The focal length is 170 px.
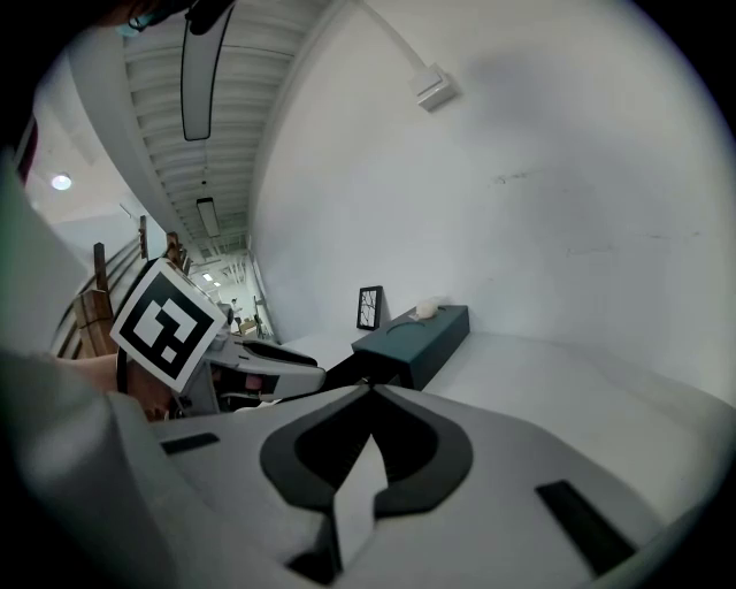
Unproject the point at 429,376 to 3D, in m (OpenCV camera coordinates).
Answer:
(0.099, 0.131, 0.268)

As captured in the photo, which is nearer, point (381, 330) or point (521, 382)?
point (521, 382)

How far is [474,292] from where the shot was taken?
35.4cm

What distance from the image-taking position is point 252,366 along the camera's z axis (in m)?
0.12

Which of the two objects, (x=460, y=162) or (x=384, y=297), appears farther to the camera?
(x=384, y=297)

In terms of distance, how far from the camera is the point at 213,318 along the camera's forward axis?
0.09m

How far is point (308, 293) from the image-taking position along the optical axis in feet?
3.52

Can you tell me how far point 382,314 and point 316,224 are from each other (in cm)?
52.5

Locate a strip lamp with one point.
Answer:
[201, 70]

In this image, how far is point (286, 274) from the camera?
1.33 meters

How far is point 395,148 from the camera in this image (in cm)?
37.1

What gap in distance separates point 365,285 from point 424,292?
0.25m

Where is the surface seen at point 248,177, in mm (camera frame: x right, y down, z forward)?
(-1535, -1528, 1668)

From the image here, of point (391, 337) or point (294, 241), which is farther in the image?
point (294, 241)

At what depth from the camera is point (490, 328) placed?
34.4 centimetres

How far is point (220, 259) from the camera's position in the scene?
3.01 m

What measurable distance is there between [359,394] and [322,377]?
0.10 metres

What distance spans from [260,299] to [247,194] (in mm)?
1828
